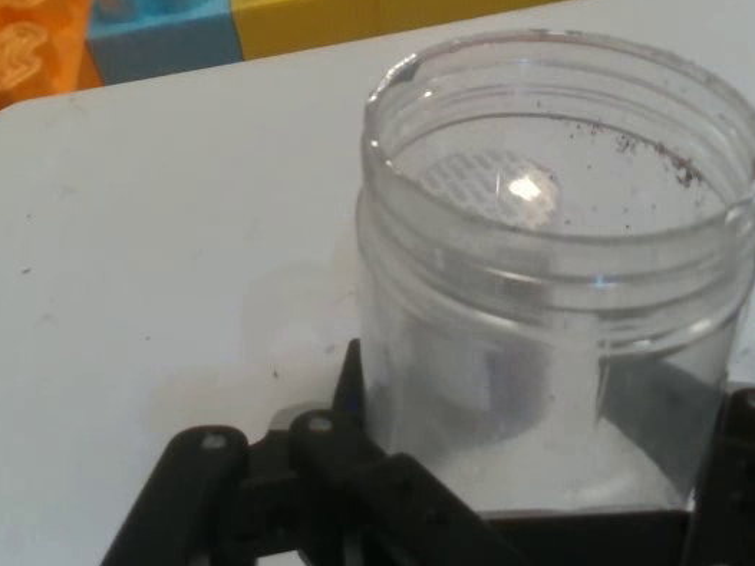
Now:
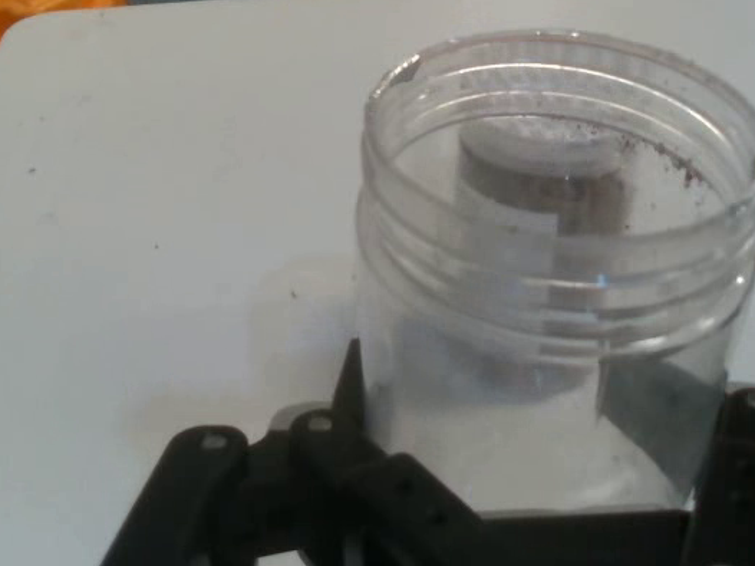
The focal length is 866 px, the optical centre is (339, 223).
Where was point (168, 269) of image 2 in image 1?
[160, 359]
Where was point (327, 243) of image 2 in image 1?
[300, 319]
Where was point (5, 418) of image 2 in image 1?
[30, 520]
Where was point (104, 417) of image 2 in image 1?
[117, 510]
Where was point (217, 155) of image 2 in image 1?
[193, 239]
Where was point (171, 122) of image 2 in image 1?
[148, 208]
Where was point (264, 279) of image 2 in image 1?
[247, 360]
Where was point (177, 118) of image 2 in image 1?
[153, 203]
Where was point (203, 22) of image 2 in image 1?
[167, 99]
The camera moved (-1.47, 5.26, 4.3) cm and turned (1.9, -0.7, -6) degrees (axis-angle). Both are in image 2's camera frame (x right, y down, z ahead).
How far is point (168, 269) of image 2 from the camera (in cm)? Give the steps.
Same point in image 1: (160, 359)
Lens distortion: small
Without the rotation = (160, 359) rotated by (-1.9, 0.7, 6) degrees = (155, 369)
Disparity in y = 369 - 269 = 100 px
Pixels from centre = 369 - 223 = 146 px
Depth = (focal length × move down - pixels from centre × move ahead) / disparity = (866 × 5.26 - 146 × 4.3) / 100 = (4555.16 - 627.8) / 100 = 3927.36 / 100 = 39.3 cm
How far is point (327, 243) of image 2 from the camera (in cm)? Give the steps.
Same point in image 1: (300, 319)
Lens distortion: small
Without the rotation = (300, 319) rotated by (-1.9, 0.7, 6) degrees = (299, 344)
Disparity in y = 344 - 243 = 101 px
Pixels from centre = 344 - 223 = 121 px
Depth = (focal length × move down - pixels from centre × move ahead) / disparity = (866 × 5.26 - 121 × 4.3) / 101 = (4555.16 - 520.3) / 101 = 4034.86 / 101 = 39.9 cm
